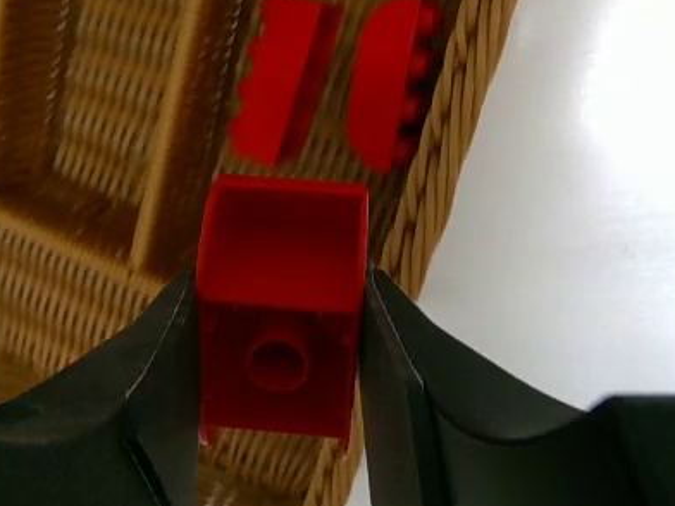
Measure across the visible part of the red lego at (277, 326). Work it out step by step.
True size ≈ 5.0 cm
Edges: (272, 431), (286, 180)
Apparent size = √((286 − 272)² + (431 − 180)²) = 251 px
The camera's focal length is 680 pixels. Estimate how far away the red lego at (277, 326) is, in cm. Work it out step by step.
Distance from the camera = focal length × true size ÷ apparent size = 680 × 5.0 ÷ 251 = 13.5 cm
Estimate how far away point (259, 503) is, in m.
0.32
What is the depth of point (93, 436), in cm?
6.0
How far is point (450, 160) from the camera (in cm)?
21.5
